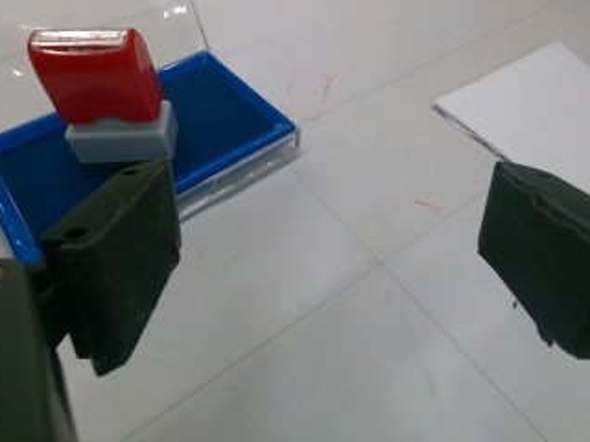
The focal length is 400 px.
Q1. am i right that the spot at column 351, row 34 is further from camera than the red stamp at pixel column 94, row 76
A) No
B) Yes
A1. B)

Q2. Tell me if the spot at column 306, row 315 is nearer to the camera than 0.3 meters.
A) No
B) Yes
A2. B)

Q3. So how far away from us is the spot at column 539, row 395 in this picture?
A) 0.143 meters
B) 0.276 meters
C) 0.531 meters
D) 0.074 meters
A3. A)

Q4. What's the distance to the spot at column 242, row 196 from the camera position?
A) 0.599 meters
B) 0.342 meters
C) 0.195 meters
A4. C)

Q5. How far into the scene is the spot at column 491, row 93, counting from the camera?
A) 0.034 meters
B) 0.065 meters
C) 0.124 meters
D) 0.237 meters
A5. D)

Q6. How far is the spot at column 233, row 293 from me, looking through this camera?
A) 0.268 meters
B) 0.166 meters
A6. B)

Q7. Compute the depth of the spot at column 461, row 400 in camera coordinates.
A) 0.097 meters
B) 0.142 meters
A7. B)

